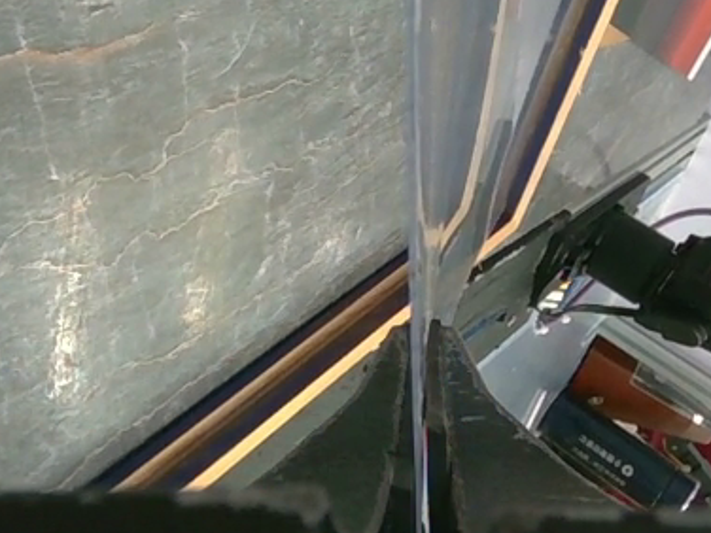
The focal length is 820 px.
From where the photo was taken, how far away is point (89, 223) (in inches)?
8.57

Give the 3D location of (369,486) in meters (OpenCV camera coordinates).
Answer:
(0.002, 0.020, 0.077)

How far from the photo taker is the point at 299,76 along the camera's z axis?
25.1cm

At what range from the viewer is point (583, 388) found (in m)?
1.10

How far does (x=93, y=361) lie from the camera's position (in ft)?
0.83

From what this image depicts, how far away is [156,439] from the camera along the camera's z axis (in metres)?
0.31

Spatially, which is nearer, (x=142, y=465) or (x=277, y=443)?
(x=142, y=465)

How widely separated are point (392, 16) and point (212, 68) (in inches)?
3.10

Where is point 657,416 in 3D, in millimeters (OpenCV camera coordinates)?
(405, 201, 1069)

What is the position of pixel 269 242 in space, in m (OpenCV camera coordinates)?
(-0.029, -0.009, 0.293)

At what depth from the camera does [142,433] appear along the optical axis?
29.9cm

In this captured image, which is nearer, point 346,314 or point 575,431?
point 346,314

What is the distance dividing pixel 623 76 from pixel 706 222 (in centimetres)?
48.7

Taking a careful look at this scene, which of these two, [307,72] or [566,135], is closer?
[307,72]

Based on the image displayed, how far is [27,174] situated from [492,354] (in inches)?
19.67

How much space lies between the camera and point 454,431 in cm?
9.2

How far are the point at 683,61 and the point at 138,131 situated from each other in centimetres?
51.7

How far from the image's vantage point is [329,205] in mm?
313

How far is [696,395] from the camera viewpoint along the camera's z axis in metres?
0.99

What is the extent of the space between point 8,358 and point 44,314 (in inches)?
0.55

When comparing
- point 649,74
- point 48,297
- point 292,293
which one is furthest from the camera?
point 649,74

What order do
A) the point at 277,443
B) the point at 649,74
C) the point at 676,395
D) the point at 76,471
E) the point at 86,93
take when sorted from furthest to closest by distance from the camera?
the point at 676,395 → the point at 649,74 → the point at 277,443 → the point at 76,471 → the point at 86,93

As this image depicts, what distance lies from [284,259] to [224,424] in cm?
7.4
